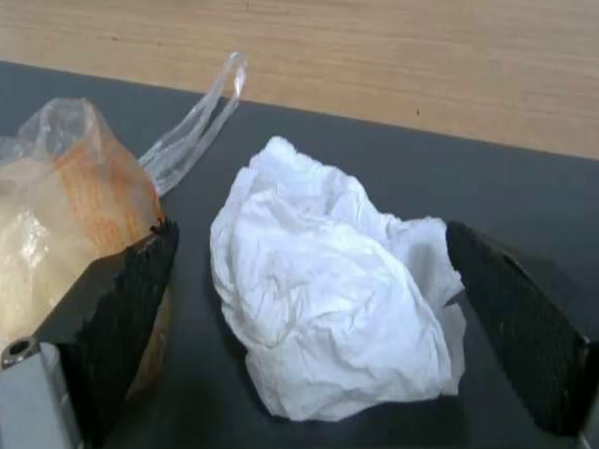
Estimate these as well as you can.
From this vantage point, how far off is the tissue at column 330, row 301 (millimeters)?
Approximately 103 millimeters
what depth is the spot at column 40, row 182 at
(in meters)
Approximately 0.100 meters
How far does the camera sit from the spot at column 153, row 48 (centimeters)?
Approximately 24.0 centimeters
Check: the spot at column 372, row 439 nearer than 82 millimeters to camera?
No
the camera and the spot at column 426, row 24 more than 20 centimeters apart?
Yes
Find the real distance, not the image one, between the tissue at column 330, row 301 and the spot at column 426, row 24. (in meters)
Approximately 0.259 meters
